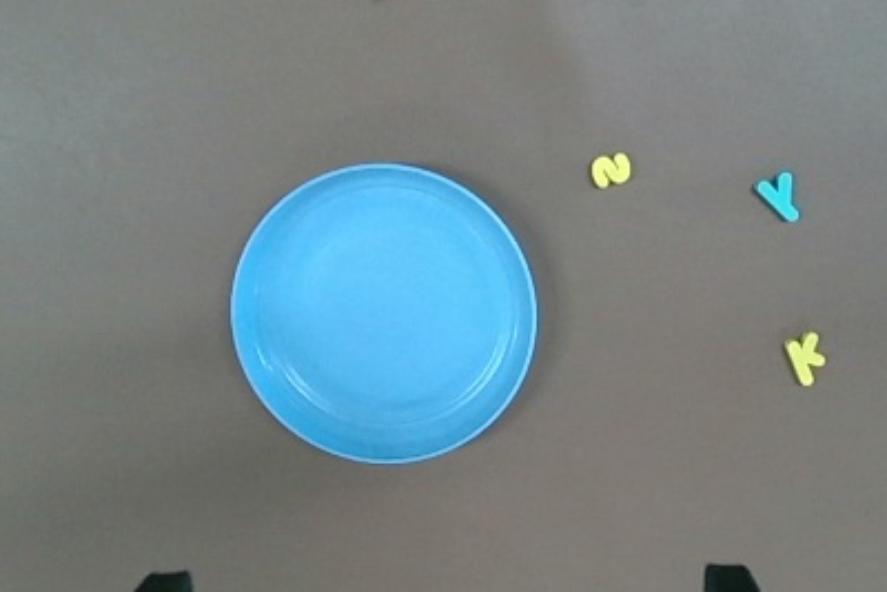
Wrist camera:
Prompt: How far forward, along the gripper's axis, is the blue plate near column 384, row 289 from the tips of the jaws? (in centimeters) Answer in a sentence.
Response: The forward offset of the blue plate near column 384, row 289 from the gripper's fingertips along the tool axis is 40.9 centimeters.

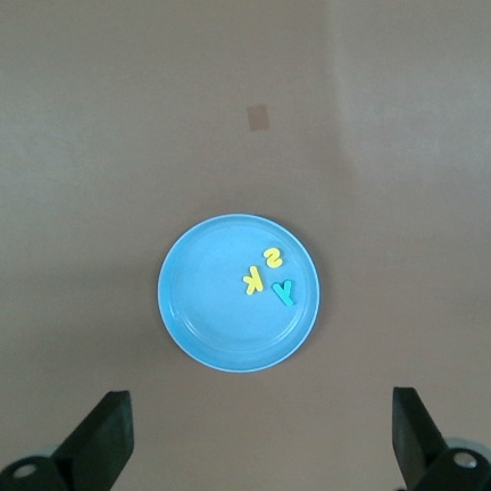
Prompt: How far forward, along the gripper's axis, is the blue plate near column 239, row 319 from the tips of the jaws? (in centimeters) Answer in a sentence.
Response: The forward offset of the blue plate near column 239, row 319 from the gripper's fingertips along the tool axis is 39.1 centimeters.

